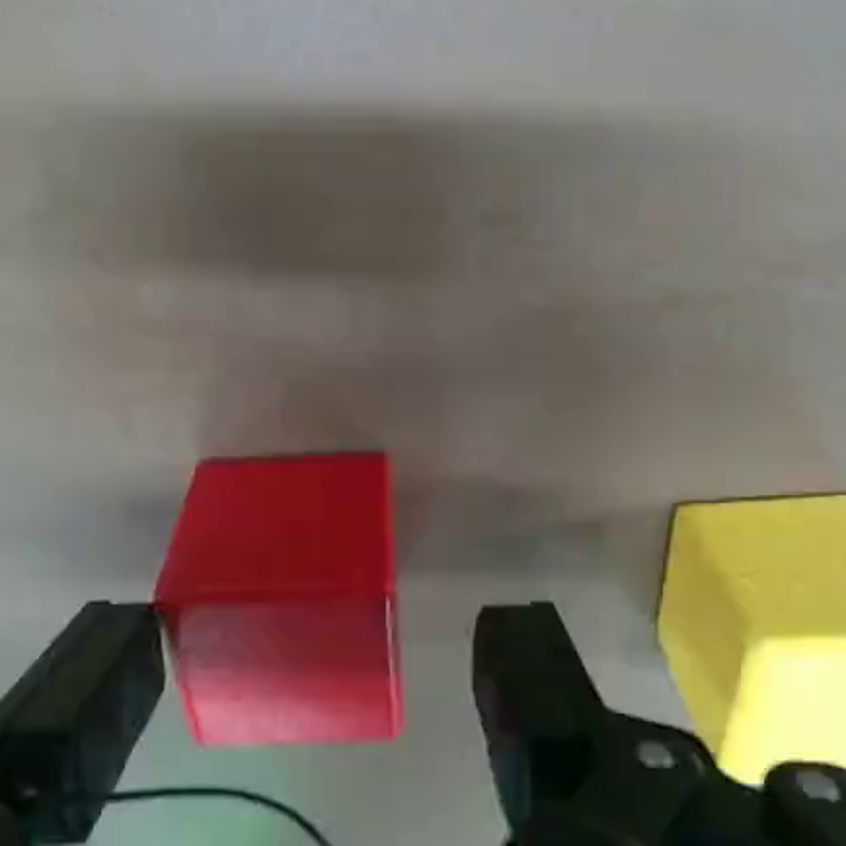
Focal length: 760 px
The small solid red cube at pixel (277, 581) is roughly 0.046m across.
